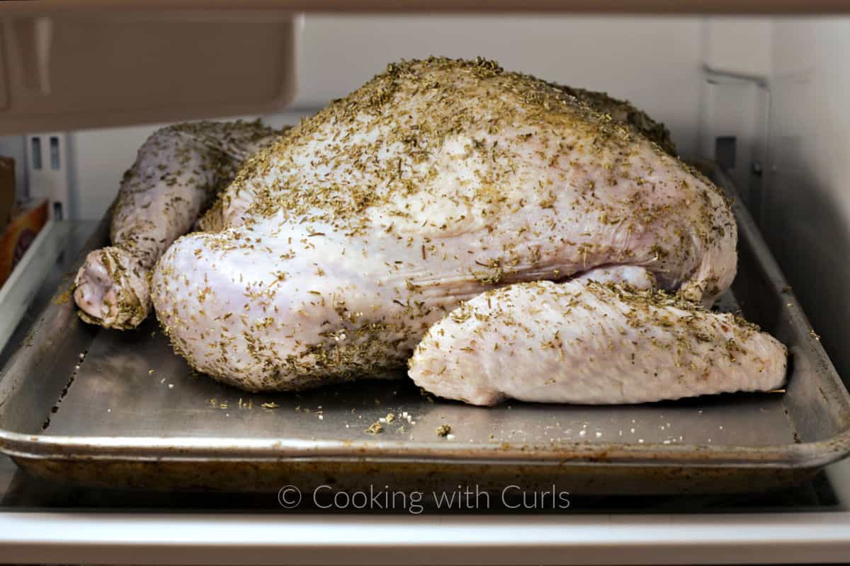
**In this picture, how far from the camera is the raw turkey seen at (428, 224)?
A: 1.751 m
B: 6.758 m
C: 0.891 m
D: 3.439 m**
C

**how far away is the surface at (234, 361) from the camera in this shot
A: 0.447 m
B: 1.758 m
C: 0.225 m
D: 0.886 m**
D

**What's the z-distance of the surface at (173, 144) from the camera?
A: 1.915 m
B: 1.050 m**
B

**How far is the surface at (458, 204) from me, looking through this camera?
A: 1.566 m
B: 0.894 m**
B

